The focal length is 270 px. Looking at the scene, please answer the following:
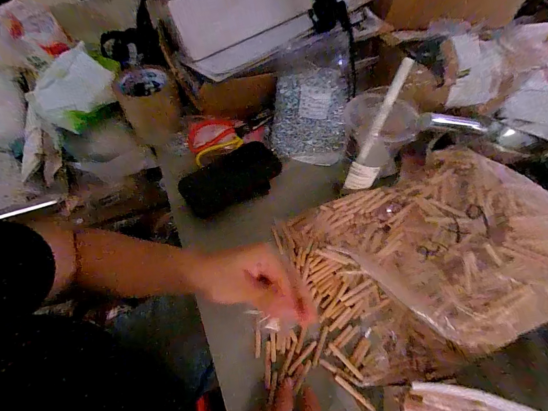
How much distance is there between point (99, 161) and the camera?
49.6cm

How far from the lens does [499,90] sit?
44.6cm

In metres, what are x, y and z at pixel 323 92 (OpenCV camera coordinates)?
(0.072, -0.167, 0.404)

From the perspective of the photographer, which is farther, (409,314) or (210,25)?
(210,25)

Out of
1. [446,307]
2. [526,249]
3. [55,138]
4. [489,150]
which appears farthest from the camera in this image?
[55,138]

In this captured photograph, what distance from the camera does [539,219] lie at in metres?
0.310

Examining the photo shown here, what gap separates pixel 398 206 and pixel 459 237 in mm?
81

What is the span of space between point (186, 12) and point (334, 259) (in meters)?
0.468

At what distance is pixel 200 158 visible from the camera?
1.639 ft

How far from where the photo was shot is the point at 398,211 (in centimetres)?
38.5

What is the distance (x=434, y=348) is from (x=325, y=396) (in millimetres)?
141

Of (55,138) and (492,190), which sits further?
(55,138)

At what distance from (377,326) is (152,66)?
0.525 meters

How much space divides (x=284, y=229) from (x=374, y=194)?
14.2 centimetres

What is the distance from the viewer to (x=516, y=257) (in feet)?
0.991

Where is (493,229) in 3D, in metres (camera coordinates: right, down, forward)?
(0.256, 0.027, 0.320)

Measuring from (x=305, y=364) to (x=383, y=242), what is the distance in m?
0.190

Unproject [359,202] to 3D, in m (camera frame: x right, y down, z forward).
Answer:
(0.126, -0.005, 0.401)

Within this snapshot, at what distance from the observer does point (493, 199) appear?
323mm

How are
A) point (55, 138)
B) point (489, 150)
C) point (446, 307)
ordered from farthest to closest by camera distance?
point (55, 138) > point (489, 150) > point (446, 307)

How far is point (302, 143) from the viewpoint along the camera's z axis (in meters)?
0.468

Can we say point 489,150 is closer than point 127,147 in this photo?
Yes

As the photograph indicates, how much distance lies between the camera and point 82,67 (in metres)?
0.448
